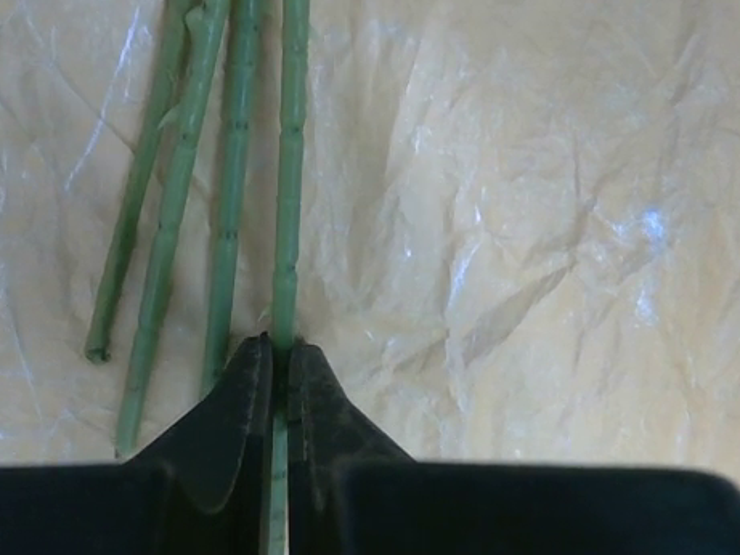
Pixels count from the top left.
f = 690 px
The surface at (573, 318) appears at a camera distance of 15.7 cm.
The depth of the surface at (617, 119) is 14.7 cm.
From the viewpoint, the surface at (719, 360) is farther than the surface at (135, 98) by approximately 3.6 cm.
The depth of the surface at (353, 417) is 10.0 cm.
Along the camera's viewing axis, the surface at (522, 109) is 14.4 cm out.
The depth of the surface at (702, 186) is 15.3 cm.
